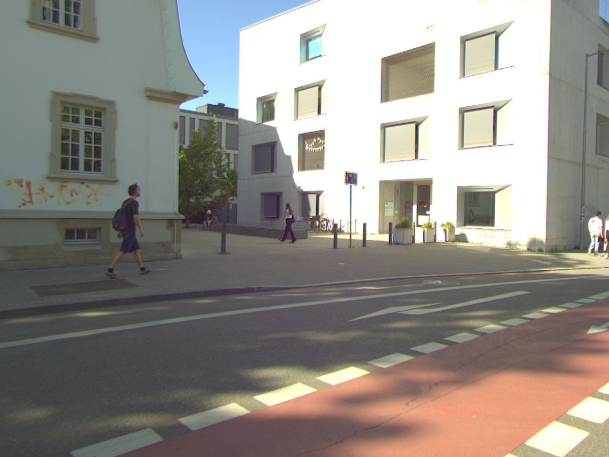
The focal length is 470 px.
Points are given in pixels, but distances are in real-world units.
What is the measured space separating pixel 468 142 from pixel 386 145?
16.7 feet

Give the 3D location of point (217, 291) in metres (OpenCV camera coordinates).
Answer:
(-1.66, 1.16, 9.08)

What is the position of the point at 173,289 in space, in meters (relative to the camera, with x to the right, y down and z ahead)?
(-2.42, 1.07, 8.81)

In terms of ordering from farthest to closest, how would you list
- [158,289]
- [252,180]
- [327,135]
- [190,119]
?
[190,119], [252,180], [327,135], [158,289]

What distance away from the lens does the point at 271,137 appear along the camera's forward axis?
1335 inches

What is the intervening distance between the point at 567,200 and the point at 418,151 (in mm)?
7493

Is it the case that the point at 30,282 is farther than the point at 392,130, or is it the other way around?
the point at 392,130

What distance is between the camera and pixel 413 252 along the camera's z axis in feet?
54.2

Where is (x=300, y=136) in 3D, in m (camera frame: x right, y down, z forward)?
(-0.23, -5.95, 31.60)

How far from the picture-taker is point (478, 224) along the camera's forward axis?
23733 millimetres

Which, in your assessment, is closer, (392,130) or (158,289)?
(158,289)

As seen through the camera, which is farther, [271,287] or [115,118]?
[115,118]

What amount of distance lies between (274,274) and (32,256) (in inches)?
211

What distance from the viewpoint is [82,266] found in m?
10.9

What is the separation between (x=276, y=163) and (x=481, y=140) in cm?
1560

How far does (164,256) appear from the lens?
41.1 feet

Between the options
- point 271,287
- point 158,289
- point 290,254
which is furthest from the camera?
point 290,254

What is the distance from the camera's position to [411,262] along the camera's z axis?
14.0m

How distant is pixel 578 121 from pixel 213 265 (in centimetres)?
1787

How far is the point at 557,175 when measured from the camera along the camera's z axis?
766 inches

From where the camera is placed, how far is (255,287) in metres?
9.52

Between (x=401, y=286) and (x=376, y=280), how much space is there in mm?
915

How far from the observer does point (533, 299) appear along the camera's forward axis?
8.43m
